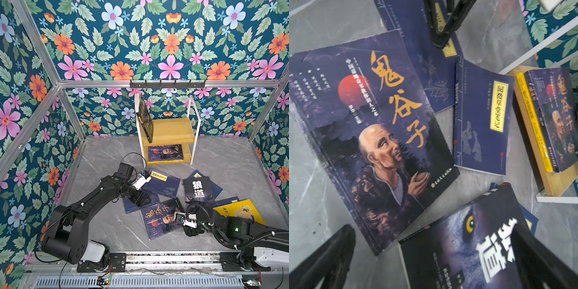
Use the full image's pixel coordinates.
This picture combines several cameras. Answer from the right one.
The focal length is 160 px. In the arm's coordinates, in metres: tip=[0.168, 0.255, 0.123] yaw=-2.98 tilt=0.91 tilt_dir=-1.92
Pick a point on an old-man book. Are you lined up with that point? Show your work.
Old-man book: pixel (364, 140)
Where the gripper would land, going straight down: (379, 213)
Error right in the picture ~ -0.023 m
Error up in the picture ~ 0.075 m
Picture right, in the arm's axes = (cos(yaw), sin(yaw)) = (cos(-2.98), sin(-2.98)) = (-0.987, -0.161)
Picture up, in the arm's axes = (-sin(yaw), cos(yaw)) = (0.161, -0.987)
Move = error right * picture right + error up * picture up = -0.023 * (-0.987, -0.161) + 0.075 * (0.161, -0.987) = (0.035, -0.070) m
Target = tip + move = (0.168, 0.255) + (0.035, -0.070) = (0.203, 0.185) m
Length of the move = sqrt(0.035**2 + (-0.070)**2) = 0.078 m
Lined up (within 0.02 m)? 0.078 >= 0.02, so no
